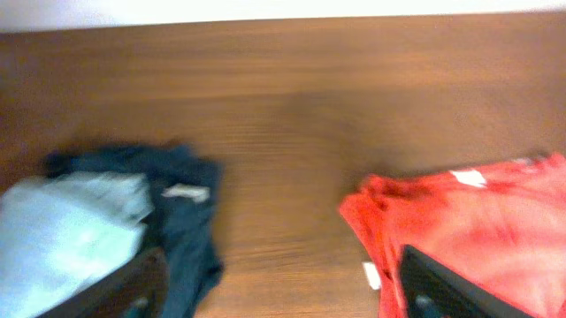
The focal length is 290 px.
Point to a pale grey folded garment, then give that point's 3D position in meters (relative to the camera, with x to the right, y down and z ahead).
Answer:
[61, 234], at (-0.253, 0.086, 0.324)

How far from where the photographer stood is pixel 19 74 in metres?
0.483

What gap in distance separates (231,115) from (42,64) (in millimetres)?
344

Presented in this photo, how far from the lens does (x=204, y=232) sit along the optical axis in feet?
1.238

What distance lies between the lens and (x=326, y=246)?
1.370 ft

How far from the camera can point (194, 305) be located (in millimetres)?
371

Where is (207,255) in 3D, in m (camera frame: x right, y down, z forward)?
(-0.105, 0.133, 0.394)

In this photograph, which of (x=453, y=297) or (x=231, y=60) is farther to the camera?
(x=231, y=60)

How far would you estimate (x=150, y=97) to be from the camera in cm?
47.4

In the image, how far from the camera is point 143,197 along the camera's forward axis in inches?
15.12

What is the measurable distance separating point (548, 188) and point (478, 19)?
31.2 cm

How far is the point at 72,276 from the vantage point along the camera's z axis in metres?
0.318

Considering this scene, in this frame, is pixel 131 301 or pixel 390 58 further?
pixel 390 58

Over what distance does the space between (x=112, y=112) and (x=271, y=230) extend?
322 millimetres

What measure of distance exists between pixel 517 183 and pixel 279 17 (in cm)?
47.5

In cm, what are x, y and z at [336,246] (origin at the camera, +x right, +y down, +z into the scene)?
(7.7, 12.8, 41.7)

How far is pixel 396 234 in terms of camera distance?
0.413 meters
